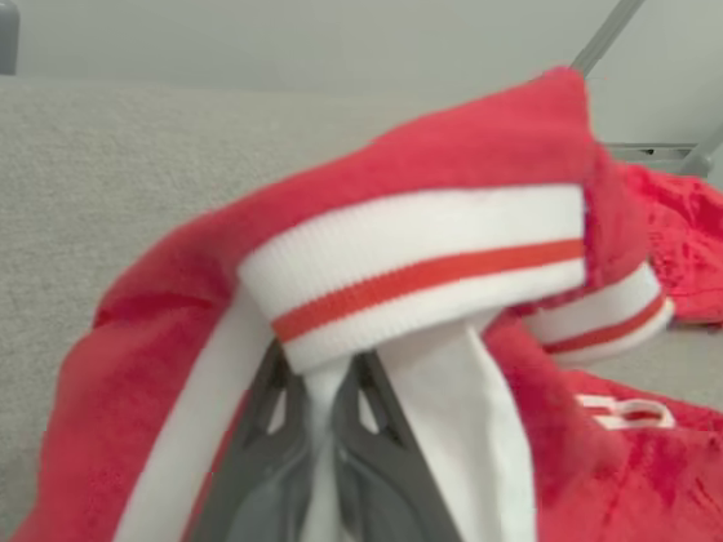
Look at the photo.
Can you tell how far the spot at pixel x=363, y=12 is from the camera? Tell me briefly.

The depth of the spot at pixel x=363, y=12 is 77.8 cm.

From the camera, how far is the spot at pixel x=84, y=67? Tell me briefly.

The estimated depth of the spot at pixel x=84, y=67 from the camera is 63.3 cm.

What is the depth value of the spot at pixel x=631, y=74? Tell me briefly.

The spot at pixel x=631, y=74 appears at a camera distance of 128.6 cm.

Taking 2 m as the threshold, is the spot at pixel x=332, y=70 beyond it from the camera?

no

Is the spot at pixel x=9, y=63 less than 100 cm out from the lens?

yes

